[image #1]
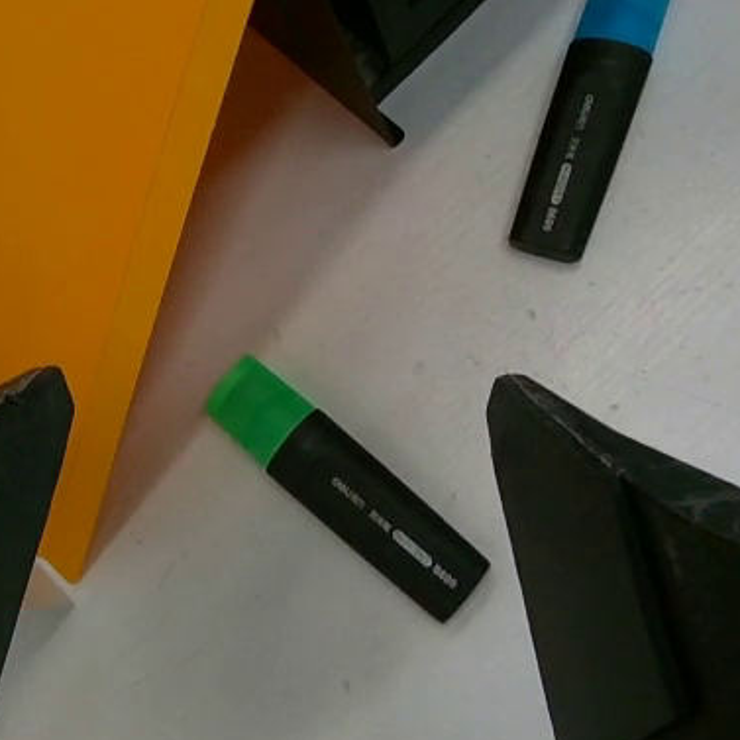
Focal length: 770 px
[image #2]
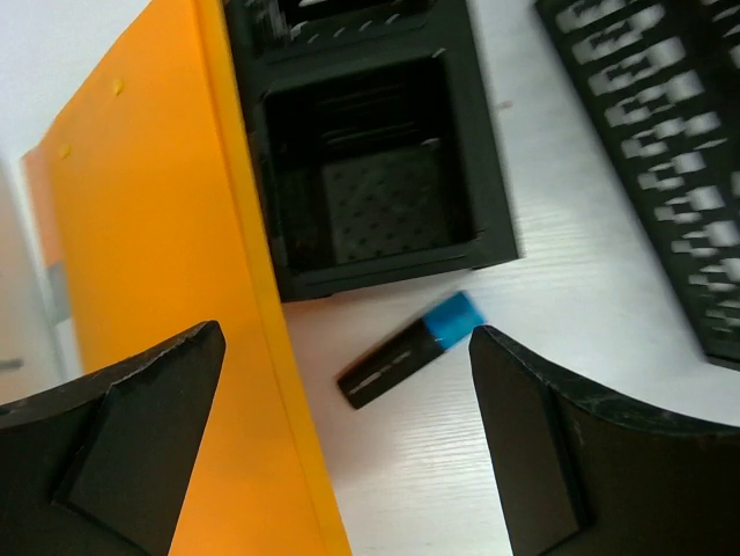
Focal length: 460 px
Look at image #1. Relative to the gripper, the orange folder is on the left.
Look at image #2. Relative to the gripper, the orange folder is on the left.
